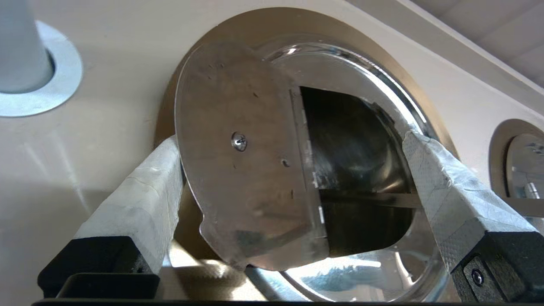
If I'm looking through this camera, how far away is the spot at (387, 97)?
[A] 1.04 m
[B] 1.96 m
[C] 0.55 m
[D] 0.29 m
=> [D]
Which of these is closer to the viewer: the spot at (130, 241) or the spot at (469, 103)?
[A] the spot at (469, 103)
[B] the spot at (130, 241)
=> [B]
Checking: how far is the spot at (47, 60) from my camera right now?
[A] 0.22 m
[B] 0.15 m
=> [B]
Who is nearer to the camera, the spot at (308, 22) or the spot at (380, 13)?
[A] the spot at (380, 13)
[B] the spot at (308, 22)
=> [B]
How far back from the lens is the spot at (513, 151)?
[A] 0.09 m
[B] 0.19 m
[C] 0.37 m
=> [C]
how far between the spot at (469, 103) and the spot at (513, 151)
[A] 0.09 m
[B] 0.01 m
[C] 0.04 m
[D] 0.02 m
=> [A]
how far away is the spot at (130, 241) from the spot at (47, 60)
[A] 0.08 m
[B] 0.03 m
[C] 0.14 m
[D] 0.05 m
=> [C]
